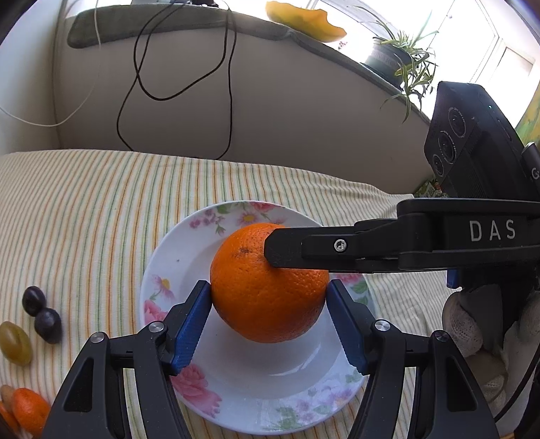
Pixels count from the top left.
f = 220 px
<question>Which sits further from the lens, point (286, 305) or point (344, 244)? Answer in a sentence.</question>
<answer>The farther one is point (286, 305).</answer>
<question>Can you estimate how far point (420, 188) is from the large orange @ (263, 292) in cm? Tell me briefly.</question>
<answer>About 86.1cm apart.</answer>
<question>How far back from the lens is the large orange @ (263, 292) in cm? Answer in a sentence.</question>
<answer>It's roughly 9.4cm from the lens.</answer>
<question>How far into the scene is point (158, 198), counting from the camera in cm? Answer in a sentence.</question>
<answer>Its depth is about 18.7cm.</answer>
<question>Which is further off, point (277, 250) or point (420, 188)? Answer in a sentence.</question>
<answer>Point (420, 188) sits farther back.</answer>
<question>What is the depth separation between point (337, 269) and point (428, 191), the farther of the two in cm? Tell me briefly.</question>
<answer>by 58.3cm</answer>
